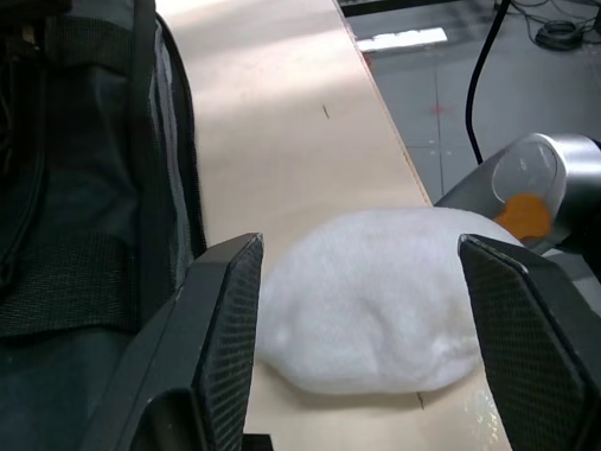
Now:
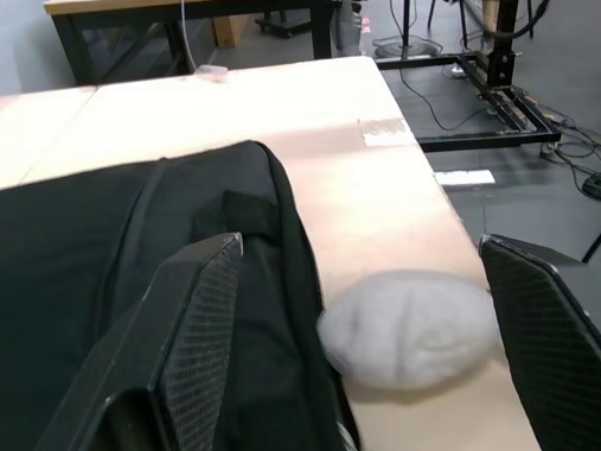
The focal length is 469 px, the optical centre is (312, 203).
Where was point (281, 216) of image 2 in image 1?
[134, 44]
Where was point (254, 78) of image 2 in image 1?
out of view
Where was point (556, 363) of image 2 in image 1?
on the gripper
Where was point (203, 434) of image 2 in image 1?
on the gripper
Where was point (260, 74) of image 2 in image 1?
out of view
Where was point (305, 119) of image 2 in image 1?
out of view
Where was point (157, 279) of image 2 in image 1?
on the gripper
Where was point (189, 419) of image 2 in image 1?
on the gripper
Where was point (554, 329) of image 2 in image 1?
on the gripper
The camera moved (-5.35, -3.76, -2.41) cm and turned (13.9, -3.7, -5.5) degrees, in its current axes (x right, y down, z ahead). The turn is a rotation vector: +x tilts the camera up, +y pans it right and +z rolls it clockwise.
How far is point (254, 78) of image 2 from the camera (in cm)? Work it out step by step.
In image 1: out of view, so can't triangulate
Depth ≈ 61.8 cm
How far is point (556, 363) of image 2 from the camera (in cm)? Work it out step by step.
In image 1: it moves with the camera, so can't triangulate
Depth ≈ 6.9 cm
